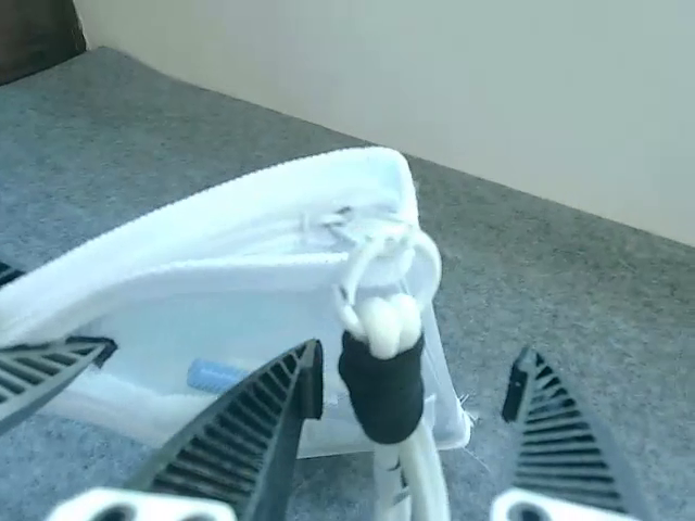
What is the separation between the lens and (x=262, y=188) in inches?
4.33

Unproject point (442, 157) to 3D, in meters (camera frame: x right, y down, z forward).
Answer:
(0.083, -0.104, 0.496)

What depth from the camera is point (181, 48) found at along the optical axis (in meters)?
0.588

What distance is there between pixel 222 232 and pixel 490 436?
23.3 cm

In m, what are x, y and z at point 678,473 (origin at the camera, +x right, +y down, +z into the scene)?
(0.180, 0.121, 0.276)

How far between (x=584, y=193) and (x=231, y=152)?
34.3 cm

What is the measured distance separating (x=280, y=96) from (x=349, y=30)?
4.78 inches

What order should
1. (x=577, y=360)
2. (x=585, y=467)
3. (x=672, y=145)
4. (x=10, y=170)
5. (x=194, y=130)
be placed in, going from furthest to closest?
(x=194, y=130)
(x=10, y=170)
(x=672, y=145)
(x=577, y=360)
(x=585, y=467)

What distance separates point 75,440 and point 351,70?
0.394m

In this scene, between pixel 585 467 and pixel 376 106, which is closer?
pixel 585 467

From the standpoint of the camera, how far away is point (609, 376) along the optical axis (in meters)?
0.322

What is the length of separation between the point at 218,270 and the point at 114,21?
652 millimetres

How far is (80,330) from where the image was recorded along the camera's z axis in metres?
0.126

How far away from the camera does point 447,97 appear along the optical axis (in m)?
0.459

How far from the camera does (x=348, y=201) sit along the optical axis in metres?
0.115

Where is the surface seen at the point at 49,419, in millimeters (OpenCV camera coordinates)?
(-182, 93, 286)

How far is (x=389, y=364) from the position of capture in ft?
0.357

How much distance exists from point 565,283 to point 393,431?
304 mm

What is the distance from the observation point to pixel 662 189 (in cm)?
40.9

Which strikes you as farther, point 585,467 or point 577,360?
point 577,360

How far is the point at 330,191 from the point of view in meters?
0.113

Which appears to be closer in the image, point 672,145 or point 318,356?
point 318,356

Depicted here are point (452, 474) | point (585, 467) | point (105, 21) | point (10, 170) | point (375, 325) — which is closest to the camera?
point (585, 467)
